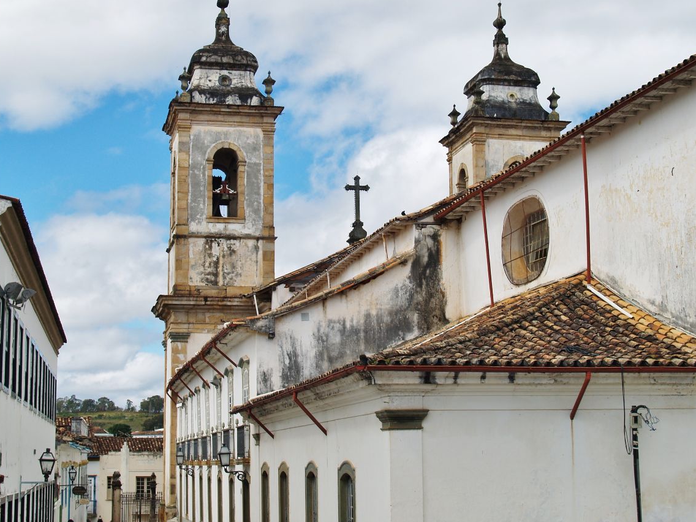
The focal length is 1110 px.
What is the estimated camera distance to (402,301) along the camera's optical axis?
59.7ft

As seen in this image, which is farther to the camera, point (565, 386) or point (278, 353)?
point (278, 353)

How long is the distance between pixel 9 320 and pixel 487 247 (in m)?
7.26

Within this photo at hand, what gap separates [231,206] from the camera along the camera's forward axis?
34.2 meters

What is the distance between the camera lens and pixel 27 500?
20105mm

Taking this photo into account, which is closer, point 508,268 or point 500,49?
point 508,268

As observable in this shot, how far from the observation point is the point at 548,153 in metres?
15.4

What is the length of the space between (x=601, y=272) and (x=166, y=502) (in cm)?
2221

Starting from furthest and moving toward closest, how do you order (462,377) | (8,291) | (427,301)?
(427,301)
(8,291)
(462,377)

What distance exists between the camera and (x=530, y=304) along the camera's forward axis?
13790 mm

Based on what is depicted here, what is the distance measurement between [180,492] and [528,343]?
72.4 feet

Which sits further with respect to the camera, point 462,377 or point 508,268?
point 508,268

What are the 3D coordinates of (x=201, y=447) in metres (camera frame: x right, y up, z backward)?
(-3.62, -4.62, -27.64)

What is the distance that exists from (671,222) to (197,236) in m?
21.6

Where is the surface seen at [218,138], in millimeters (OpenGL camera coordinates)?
(-3919, 3716, -33712)

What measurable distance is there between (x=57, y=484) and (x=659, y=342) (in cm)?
2326

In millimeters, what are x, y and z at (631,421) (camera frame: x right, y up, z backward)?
(3062, -1731, -11983)

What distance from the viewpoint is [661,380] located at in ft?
39.2

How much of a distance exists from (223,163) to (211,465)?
11909mm

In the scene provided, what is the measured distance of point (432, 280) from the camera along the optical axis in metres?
18.5

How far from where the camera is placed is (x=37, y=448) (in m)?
22.7

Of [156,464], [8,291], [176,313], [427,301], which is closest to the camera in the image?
[8,291]

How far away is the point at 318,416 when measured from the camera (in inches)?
575
